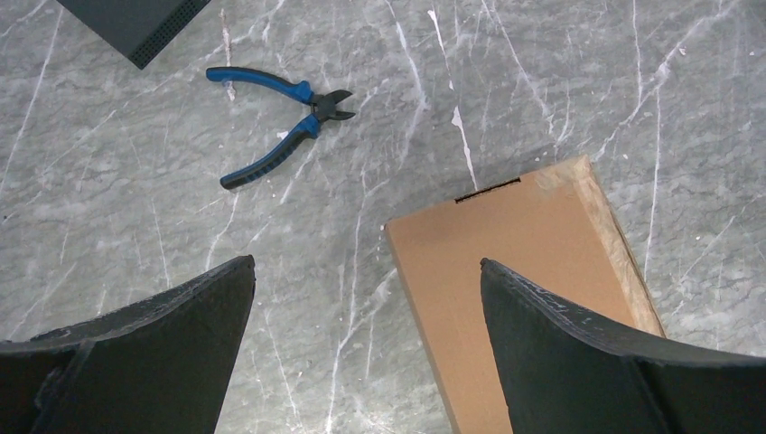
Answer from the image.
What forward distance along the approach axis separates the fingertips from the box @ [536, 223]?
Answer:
12.1 centimeters.
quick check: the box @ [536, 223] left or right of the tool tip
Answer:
Right, as far as I can tell.
